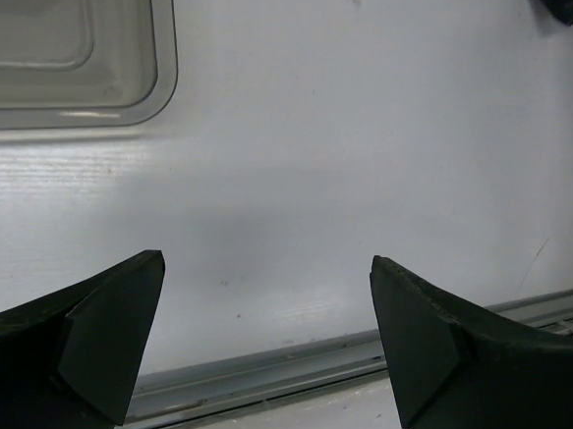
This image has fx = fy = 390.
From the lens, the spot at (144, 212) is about 36cm away.
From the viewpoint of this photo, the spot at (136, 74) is 35cm away.
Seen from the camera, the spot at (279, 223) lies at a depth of 41cm.
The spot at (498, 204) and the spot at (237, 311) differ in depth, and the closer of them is the spot at (237, 311).
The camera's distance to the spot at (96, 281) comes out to 11cm.
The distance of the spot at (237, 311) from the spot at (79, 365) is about 32cm.
